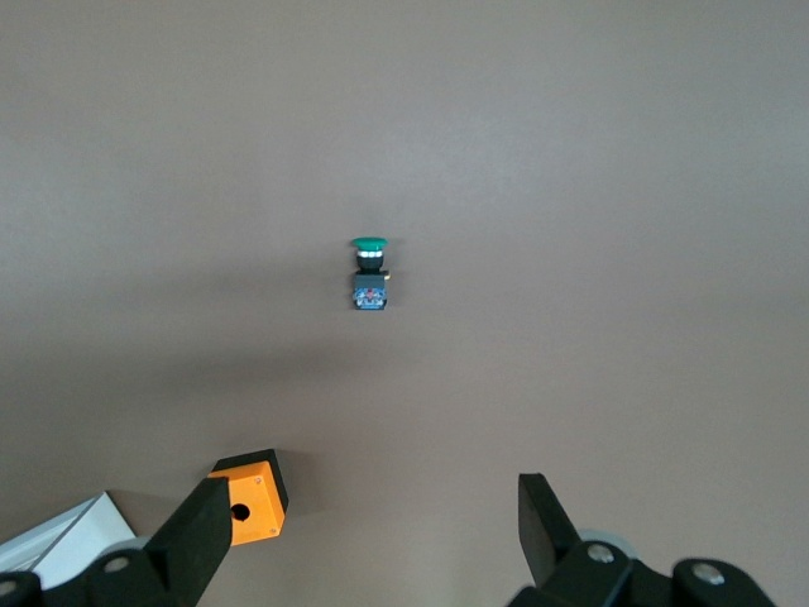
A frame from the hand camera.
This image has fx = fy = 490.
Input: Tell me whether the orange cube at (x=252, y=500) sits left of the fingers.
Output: yes
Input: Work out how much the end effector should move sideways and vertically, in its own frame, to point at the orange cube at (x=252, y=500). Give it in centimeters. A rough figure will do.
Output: Move the gripper 16 centimeters left and 20 centimeters down.
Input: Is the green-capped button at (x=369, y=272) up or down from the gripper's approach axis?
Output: Go up.
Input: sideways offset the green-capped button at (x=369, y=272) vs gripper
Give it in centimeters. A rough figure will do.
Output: Around 3 centimeters left.
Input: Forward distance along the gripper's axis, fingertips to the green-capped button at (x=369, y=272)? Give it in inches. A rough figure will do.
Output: It's 15 inches.
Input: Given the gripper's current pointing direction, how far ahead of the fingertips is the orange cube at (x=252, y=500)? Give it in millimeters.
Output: Approx. 361 millimeters.
